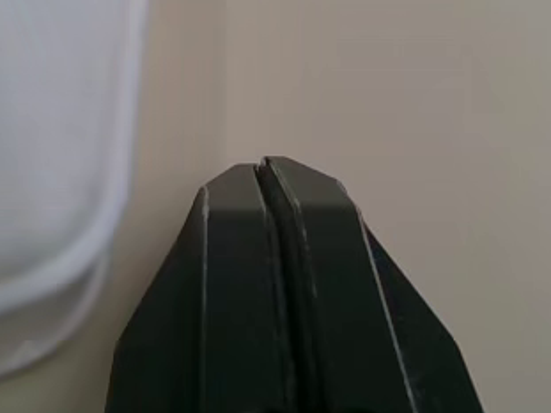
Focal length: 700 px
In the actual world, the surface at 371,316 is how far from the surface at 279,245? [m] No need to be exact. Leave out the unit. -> 0.01
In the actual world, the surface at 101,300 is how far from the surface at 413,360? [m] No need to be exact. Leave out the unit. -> 0.04
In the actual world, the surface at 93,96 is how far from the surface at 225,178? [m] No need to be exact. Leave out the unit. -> 0.02
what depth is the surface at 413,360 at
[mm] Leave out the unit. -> 64
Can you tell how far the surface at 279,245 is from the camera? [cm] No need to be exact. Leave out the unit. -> 7
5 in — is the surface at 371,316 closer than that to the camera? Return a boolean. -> true
